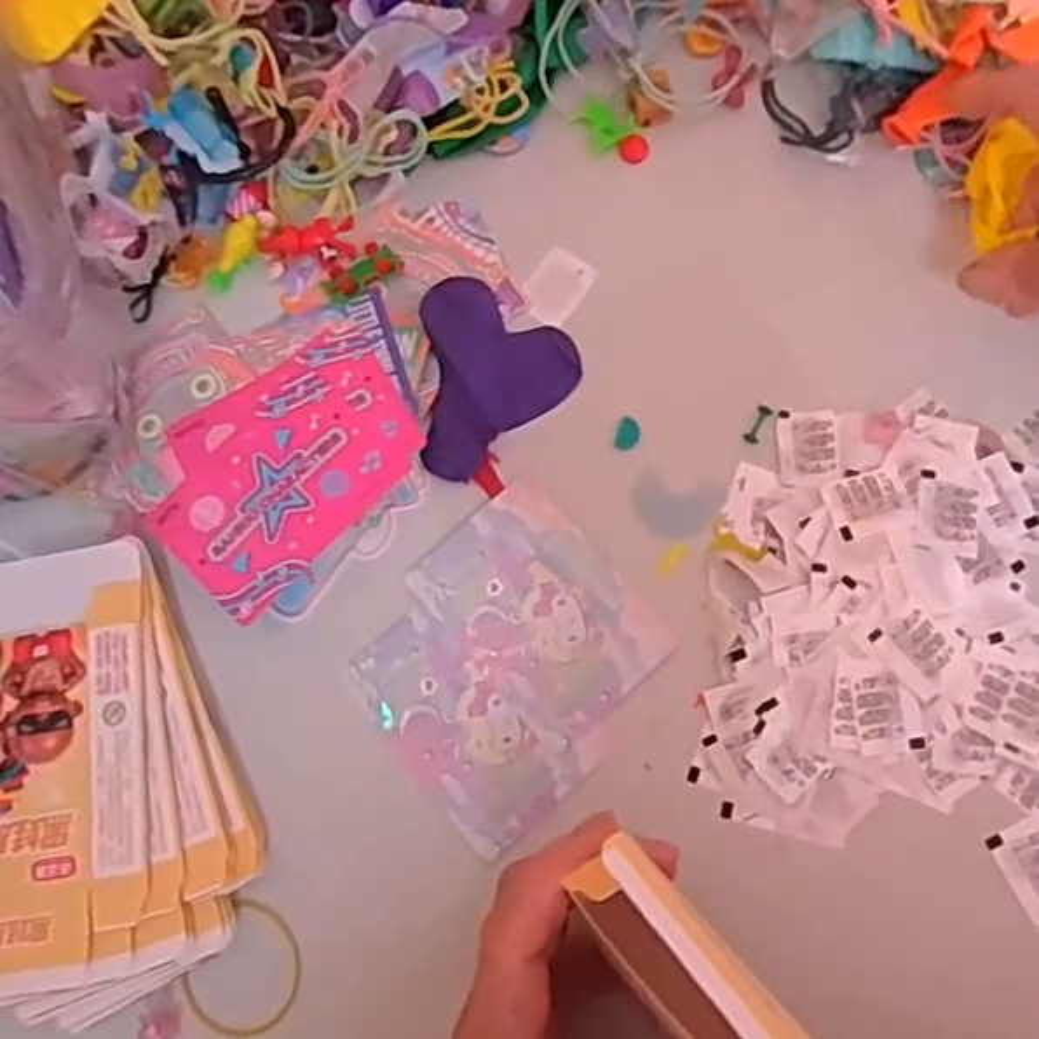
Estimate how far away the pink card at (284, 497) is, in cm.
37.4
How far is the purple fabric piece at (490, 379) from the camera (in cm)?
38.7
